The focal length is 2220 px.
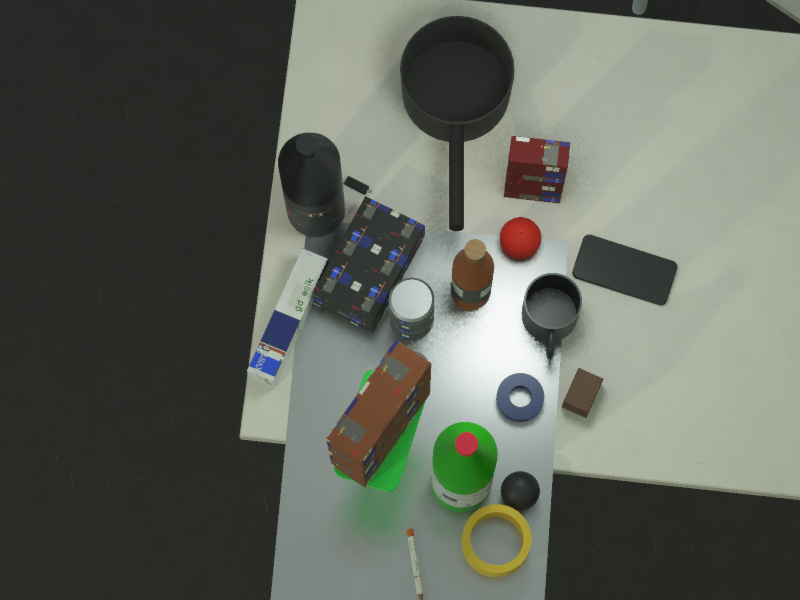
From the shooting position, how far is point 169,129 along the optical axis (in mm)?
4347

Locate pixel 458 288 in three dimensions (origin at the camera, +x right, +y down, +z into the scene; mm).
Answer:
(84, -17, 3206)

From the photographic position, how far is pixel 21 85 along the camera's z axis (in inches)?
172.06

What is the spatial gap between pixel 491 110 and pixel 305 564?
2.436ft

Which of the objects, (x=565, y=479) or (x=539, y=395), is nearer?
(x=539, y=395)

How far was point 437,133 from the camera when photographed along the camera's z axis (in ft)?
10.942

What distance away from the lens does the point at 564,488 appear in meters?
4.171

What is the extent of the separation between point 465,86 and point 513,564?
0.738 m

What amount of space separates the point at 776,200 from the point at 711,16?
1.139m

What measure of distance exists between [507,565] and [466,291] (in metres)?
0.396

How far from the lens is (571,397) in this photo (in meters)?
3.228

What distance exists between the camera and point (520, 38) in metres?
3.404

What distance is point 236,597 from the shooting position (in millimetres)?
4123

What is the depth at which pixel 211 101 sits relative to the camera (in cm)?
436.1

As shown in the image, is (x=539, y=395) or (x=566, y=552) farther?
(x=566, y=552)

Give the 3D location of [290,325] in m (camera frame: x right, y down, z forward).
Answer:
(-0.160, 0.037, 3.246)

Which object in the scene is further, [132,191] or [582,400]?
[132,191]
